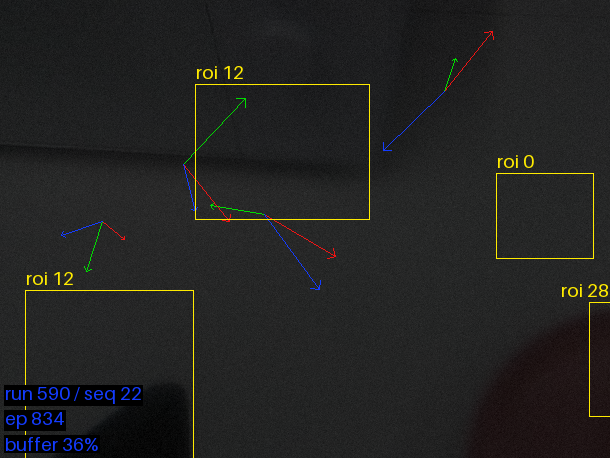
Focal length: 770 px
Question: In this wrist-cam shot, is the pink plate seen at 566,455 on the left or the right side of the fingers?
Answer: Right.

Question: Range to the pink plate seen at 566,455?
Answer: 383 mm.

